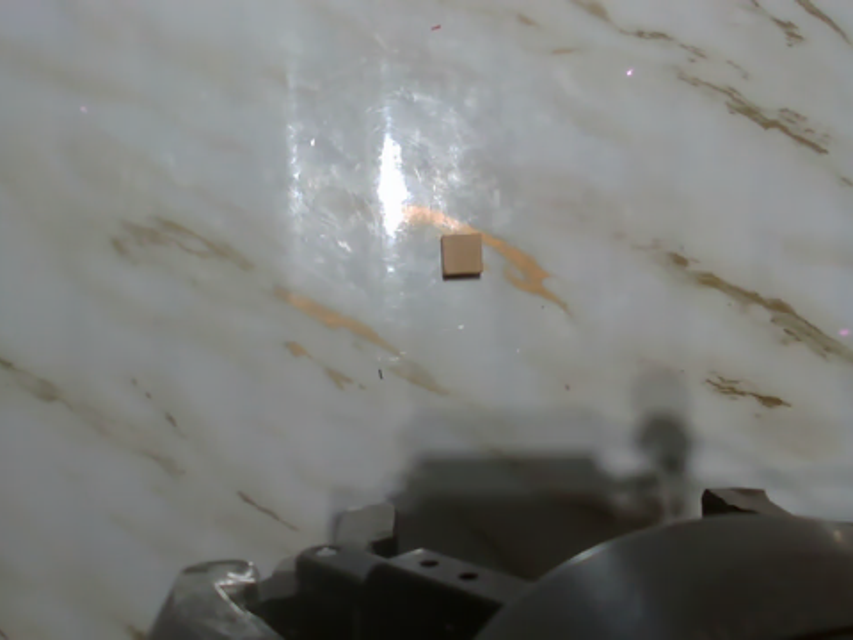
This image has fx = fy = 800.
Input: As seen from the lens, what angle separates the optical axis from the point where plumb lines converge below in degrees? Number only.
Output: 2
